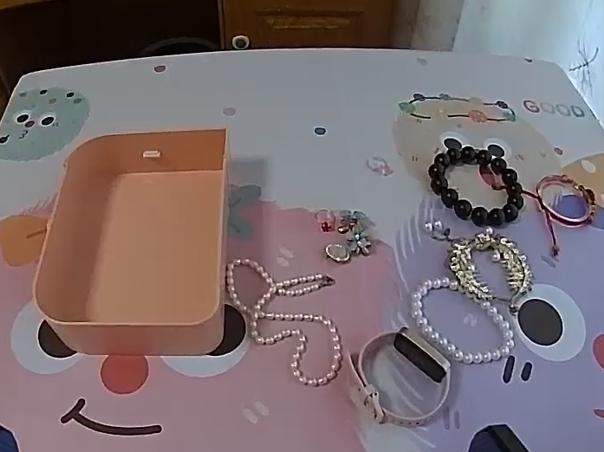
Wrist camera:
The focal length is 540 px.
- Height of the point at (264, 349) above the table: 0.000 meters.
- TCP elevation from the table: 0.200 meters.
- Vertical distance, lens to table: 0.328 meters.
